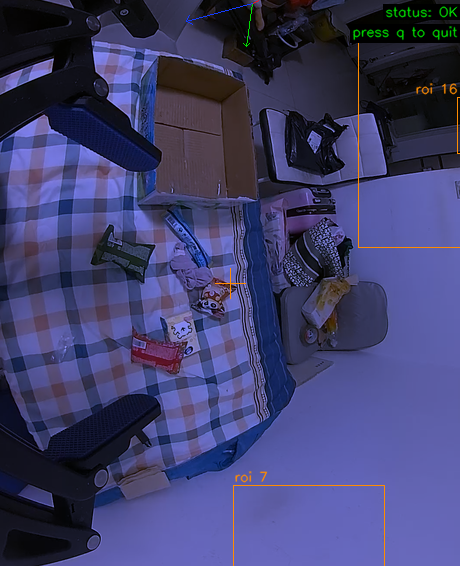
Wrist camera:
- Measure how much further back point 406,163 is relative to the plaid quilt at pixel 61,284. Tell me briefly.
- Roughly 265.1 centimeters farther from the camera.
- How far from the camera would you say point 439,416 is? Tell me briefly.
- The camera is 64.3 centimeters from point 439,416.
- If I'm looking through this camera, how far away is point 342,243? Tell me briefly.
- That's 137.3 centimeters.
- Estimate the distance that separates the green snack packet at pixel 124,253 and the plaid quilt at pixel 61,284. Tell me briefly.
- Straight line: 14.1 centimeters.
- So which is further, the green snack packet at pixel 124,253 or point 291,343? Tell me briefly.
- My answer is point 291,343.
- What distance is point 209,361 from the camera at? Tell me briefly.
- 62.9 centimeters, roughly.
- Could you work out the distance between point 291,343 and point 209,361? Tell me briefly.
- About 79.2 centimeters.
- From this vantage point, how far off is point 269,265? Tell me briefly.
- Around 140.7 centimeters.
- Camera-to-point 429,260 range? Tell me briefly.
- That's 106.7 centimeters.
